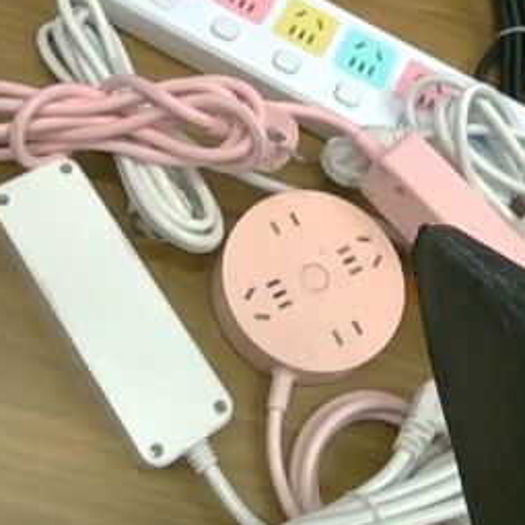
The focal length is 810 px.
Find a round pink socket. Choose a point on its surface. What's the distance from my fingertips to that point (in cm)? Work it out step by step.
Where the fingertips would meet: at (194, 239), depth: about 14.9 cm
Round pink socket: at (309, 287), depth: about 41.8 cm
Forward = object depth - fingertip depth = 41.8 - 14.9 = 26.9 cm
Right of the fingertips: about 4.9 cm
Down from the fingertips: about 5.4 cm
Straight-line distance = sqrt(forward^2 + right^2 + down^2) = sqrt(26.9^2 + 4.9^2 + 5.4^2) = 27.9 cm
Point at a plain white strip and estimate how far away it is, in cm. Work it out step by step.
Pixel: (110, 311)
Edge pixels: (93, 384), (183, 327)
Span in pixels = sqrt((183 - 93)^2 + (384 - 327)^2) = 107 px
True span: about 5.0 cm
Distance from the camera = focal length * true span / span in pixels = 810 * 5.0 / 107 = 37.9 cm
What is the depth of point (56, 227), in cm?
40.1
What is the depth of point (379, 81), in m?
0.489
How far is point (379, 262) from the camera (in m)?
0.433
